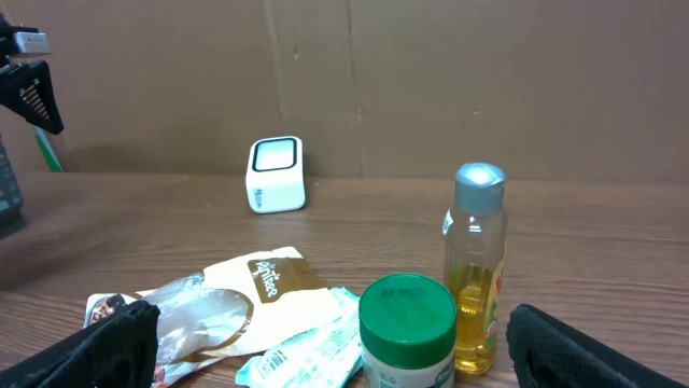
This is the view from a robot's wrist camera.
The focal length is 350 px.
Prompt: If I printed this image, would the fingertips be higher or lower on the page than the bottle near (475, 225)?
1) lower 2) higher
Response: 1

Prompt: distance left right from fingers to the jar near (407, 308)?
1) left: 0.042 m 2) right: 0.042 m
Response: 2

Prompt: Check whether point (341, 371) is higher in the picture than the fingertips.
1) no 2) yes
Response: 1

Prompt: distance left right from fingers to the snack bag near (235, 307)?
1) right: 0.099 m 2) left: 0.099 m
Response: 2

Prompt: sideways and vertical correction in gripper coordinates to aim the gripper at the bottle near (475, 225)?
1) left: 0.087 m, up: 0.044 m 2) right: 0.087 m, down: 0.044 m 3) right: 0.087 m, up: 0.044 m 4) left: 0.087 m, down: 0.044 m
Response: 2

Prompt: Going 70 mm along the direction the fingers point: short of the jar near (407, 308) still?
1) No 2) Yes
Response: 2

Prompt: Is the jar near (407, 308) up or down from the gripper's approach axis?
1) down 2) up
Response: 1

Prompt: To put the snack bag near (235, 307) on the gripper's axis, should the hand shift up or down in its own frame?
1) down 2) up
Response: 1

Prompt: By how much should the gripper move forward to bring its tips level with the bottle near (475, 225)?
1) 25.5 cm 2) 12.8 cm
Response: 2

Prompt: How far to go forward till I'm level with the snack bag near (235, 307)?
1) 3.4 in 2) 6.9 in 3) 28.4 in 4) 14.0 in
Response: 2

